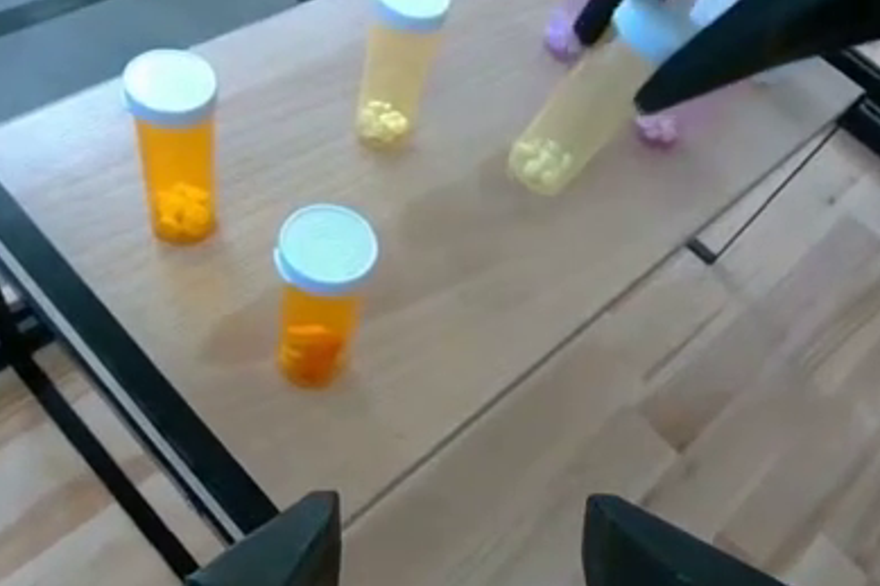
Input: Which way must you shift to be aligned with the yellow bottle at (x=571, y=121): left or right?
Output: The yellow bottle at (x=571, y=121)? right.
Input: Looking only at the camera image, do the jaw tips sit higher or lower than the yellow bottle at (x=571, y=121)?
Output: In the camera image, the jaw tips appear lower than the yellow bottle at (x=571, y=121).
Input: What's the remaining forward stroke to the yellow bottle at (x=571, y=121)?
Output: Close to 0.201 m.
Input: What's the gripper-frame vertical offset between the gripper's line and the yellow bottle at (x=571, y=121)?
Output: Approximately 0.061 m up.
